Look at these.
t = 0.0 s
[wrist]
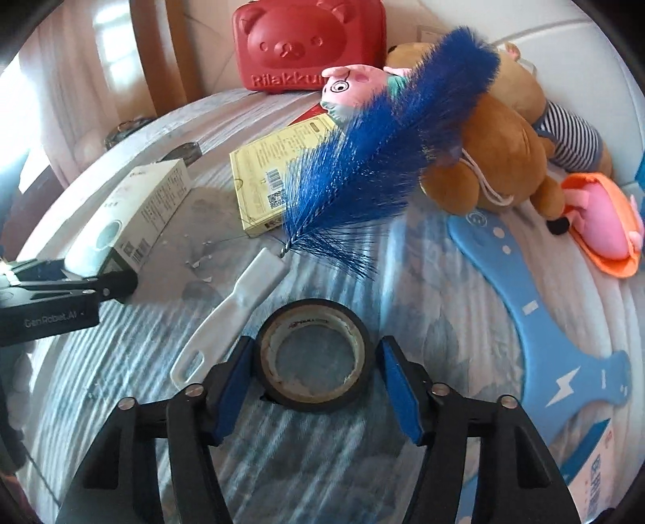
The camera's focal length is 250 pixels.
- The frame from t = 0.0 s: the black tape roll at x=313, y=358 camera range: 11.8 centimetres.
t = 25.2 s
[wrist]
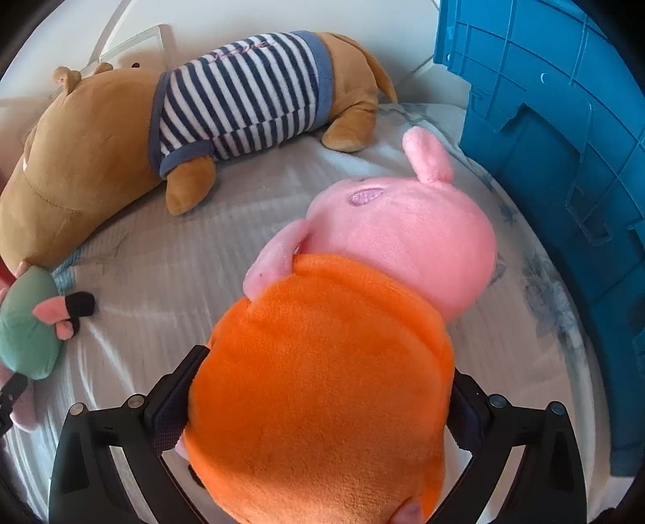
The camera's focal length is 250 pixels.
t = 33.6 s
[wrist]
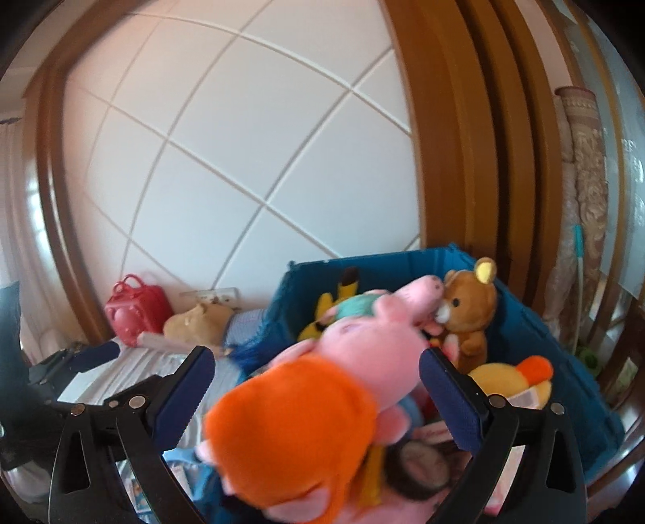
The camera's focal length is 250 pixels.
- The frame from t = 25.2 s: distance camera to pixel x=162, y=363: 13.5 centimetres.
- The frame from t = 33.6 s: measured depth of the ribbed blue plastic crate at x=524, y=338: 25.0 centimetres.
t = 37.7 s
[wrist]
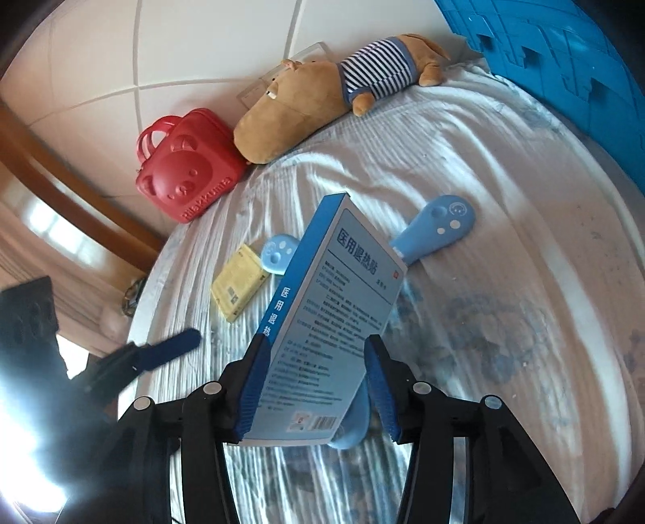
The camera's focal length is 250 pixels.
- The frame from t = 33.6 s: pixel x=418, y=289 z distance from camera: 34.3 centimetres.
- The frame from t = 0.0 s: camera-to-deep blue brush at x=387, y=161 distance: 10.7 centimetres.
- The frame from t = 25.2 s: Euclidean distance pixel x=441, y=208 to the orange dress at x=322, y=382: 8.2 centimetres.
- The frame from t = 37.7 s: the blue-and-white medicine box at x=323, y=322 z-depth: 13.4 centimetres.
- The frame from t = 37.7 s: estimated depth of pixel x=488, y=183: 20.0 centimetres.
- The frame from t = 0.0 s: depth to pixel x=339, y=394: 9.6 centimetres.
